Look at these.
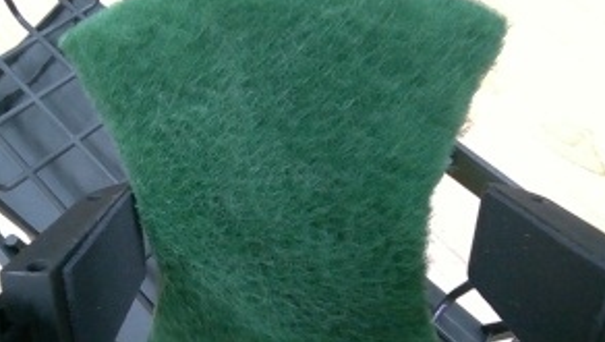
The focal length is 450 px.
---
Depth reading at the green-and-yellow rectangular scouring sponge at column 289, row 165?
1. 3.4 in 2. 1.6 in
1
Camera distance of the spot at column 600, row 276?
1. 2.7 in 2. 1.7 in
1
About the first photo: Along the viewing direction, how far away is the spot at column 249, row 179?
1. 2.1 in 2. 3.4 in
2
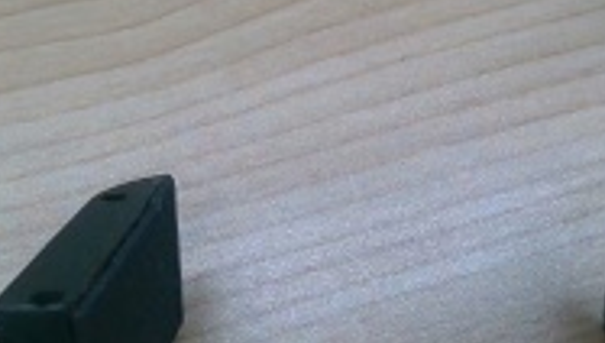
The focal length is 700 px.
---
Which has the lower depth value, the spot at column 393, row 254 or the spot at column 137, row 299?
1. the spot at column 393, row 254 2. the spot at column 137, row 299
2
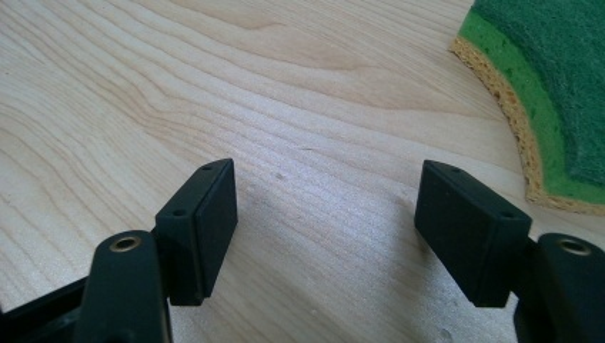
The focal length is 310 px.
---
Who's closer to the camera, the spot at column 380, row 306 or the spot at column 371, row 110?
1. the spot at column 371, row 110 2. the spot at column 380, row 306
2
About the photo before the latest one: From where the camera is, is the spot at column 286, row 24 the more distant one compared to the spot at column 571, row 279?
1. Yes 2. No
1
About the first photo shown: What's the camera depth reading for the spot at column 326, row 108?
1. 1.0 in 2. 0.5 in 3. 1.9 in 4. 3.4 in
4
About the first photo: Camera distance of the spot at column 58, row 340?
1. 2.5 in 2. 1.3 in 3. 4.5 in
1
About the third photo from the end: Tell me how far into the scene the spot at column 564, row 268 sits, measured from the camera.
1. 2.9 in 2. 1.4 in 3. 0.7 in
1
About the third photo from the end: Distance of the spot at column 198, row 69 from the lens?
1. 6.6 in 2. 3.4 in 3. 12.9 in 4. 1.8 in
2
